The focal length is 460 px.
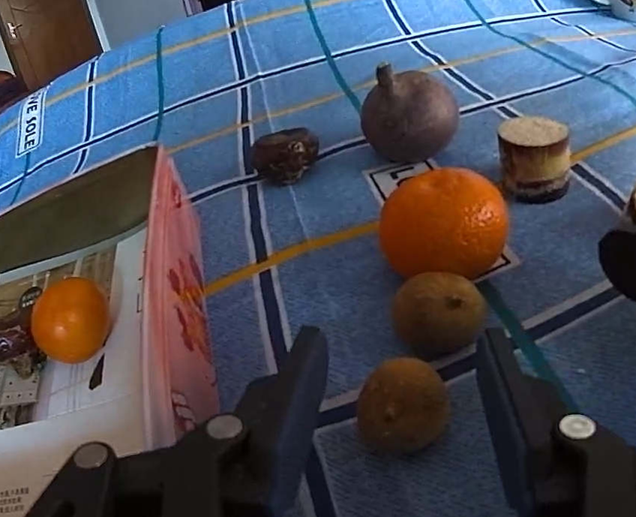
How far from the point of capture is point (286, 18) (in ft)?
1.307

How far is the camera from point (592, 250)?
6.11 inches

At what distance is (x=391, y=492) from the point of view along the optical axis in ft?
0.373

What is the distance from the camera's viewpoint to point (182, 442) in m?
0.080

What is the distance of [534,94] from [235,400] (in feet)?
0.813

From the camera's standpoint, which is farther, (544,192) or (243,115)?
(243,115)

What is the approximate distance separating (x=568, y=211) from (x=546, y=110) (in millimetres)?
95

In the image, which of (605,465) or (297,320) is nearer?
(605,465)

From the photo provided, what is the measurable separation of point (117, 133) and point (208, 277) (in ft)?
0.793

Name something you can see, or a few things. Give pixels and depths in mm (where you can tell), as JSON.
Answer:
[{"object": "pink tin", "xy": [173, 252], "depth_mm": 174}, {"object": "small brown fruit", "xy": [402, 406], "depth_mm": 113}, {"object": "date", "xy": [1, 346]}]

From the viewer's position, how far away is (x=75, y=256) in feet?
0.803

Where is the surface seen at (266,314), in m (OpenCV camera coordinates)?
(-0.020, 0.021, 0.177)

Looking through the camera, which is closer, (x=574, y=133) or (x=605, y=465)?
(x=605, y=465)

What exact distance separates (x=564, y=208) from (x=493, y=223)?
0.184ft

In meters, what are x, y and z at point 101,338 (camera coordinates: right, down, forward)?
(-0.093, 0.035, 0.179)

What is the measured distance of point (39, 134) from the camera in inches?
15.37

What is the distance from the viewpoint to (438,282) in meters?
0.137

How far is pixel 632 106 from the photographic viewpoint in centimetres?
21.6
